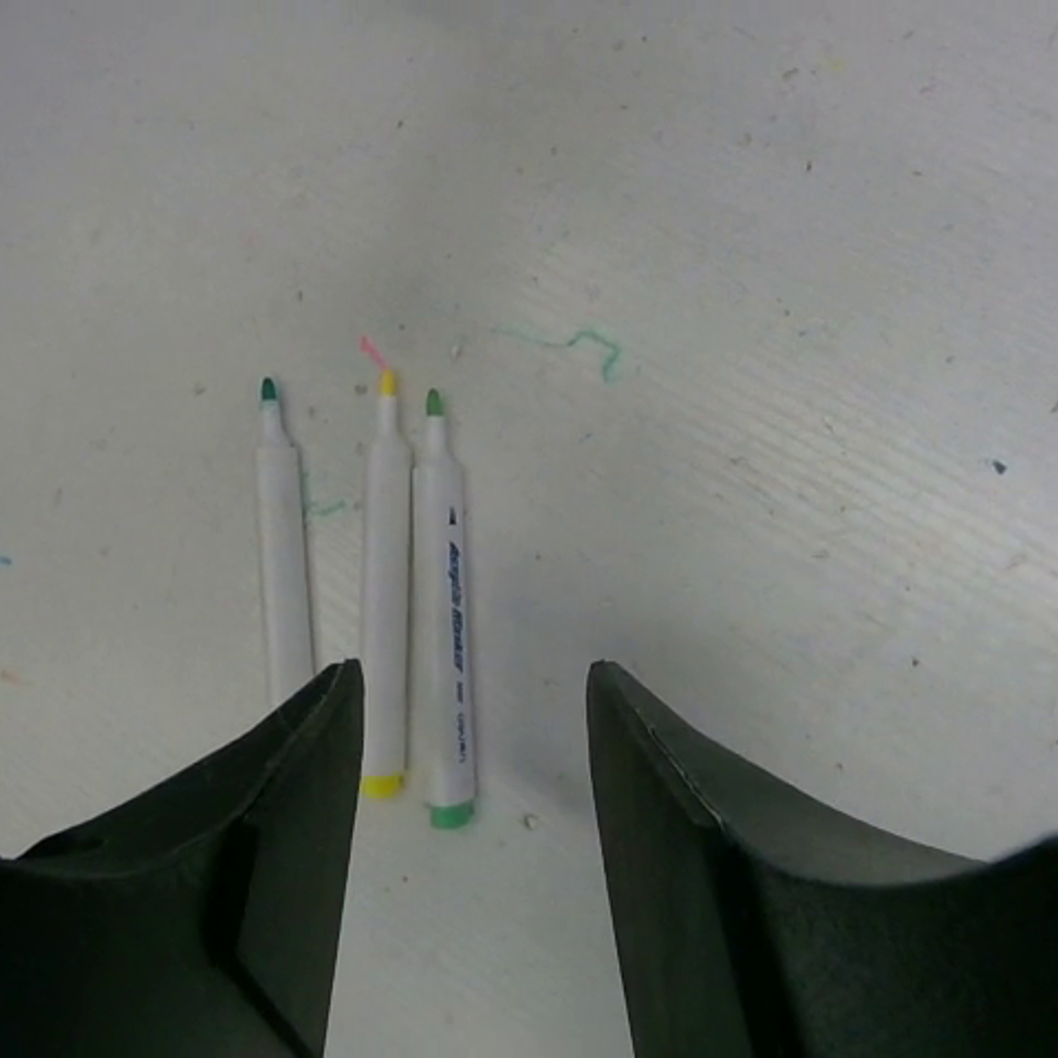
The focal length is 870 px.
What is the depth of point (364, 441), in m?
0.237
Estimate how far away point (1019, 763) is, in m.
0.193
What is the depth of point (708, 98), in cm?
21.5
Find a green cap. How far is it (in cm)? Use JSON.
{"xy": [450, 816], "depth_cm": 22.4}
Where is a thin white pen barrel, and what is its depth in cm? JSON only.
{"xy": [386, 472], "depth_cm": 22.9}
